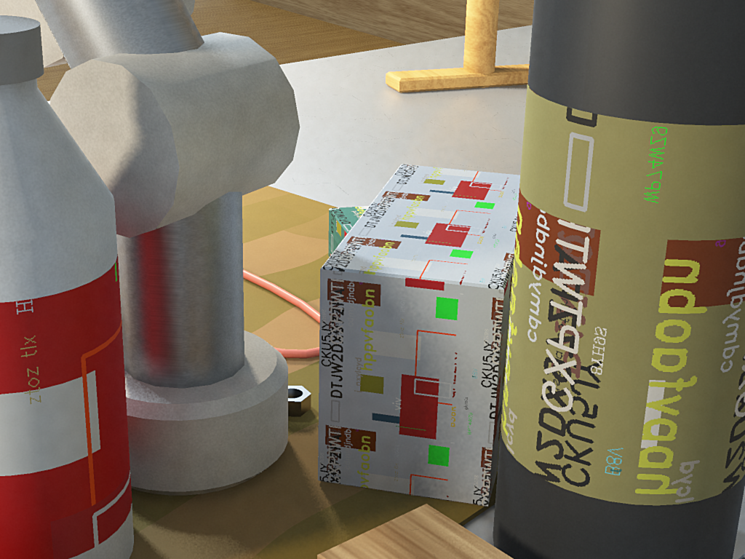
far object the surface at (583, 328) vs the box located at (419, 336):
box located at (419, 336)
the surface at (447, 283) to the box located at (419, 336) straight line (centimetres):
2.1
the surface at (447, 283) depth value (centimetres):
37.2
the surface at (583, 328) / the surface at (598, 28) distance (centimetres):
8.1
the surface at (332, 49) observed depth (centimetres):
430.7
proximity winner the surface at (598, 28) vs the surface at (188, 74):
surface at (598, 28)
